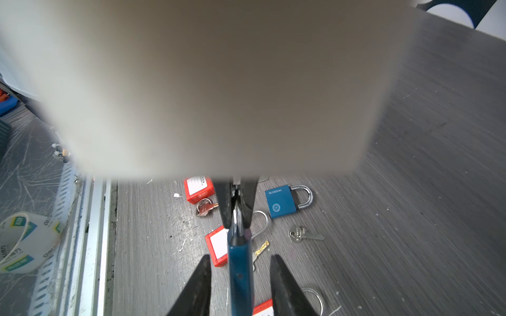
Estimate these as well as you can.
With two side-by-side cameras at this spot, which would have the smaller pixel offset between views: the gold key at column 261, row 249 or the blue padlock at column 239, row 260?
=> the gold key
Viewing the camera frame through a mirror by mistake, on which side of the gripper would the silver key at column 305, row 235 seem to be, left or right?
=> left
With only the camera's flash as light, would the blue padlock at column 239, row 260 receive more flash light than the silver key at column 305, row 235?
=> yes
